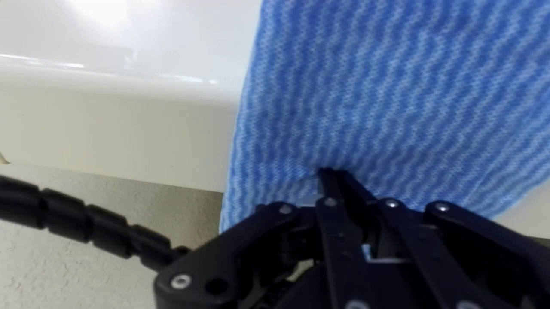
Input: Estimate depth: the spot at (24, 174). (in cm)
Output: Depth: 39.9cm.
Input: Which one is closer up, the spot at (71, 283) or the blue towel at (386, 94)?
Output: The blue towel at (386, 94) is in front.
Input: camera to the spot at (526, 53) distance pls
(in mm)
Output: The spot at (526, 53) sits about 133mm away.
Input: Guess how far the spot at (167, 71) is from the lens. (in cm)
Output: 16.8cm from the camera.
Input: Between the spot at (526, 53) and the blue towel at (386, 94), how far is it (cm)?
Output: approx 5.8cm
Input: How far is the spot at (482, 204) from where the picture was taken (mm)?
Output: Approximately 175mm.
